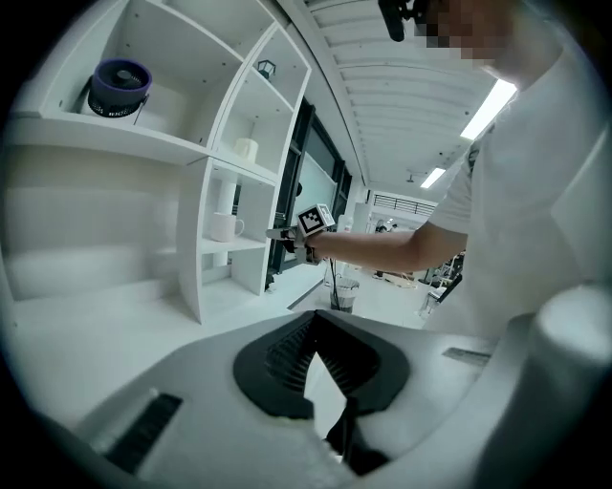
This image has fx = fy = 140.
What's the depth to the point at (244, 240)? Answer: about 21.5 in
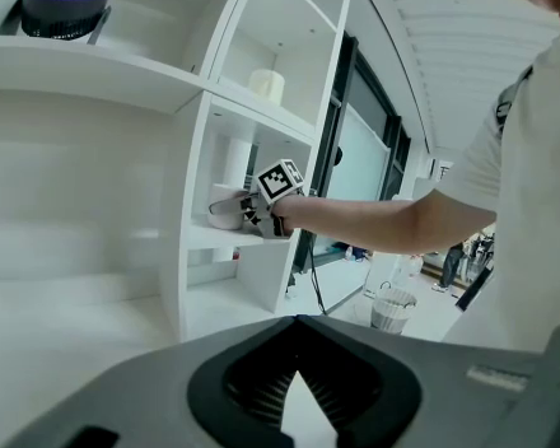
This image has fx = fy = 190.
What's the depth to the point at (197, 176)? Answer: about 23.3 in
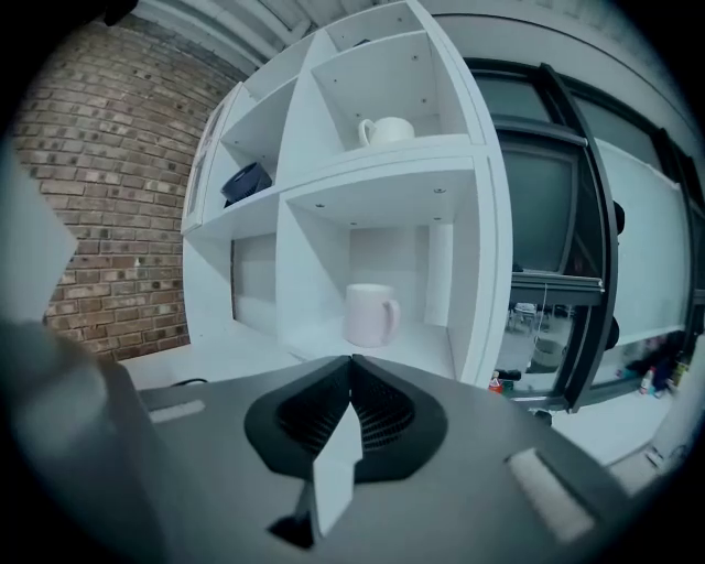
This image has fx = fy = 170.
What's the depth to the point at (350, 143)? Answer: about 16.3 in
